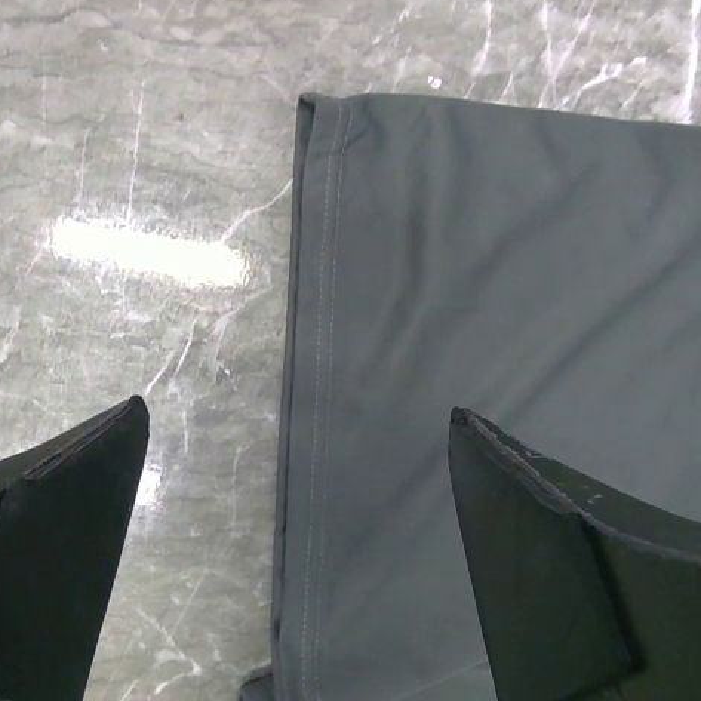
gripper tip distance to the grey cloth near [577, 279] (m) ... 0.22
